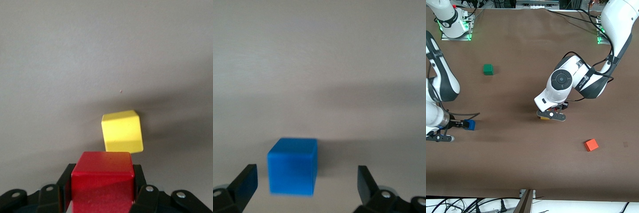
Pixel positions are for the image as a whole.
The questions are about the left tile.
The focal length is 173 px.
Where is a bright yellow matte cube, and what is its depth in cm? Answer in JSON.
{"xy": [122, 131], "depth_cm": 22.4}
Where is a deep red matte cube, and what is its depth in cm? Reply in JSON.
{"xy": [101, 180], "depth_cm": 12.9}
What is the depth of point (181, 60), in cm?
25.8
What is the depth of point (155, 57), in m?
0.256
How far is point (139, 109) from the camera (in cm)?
27.0
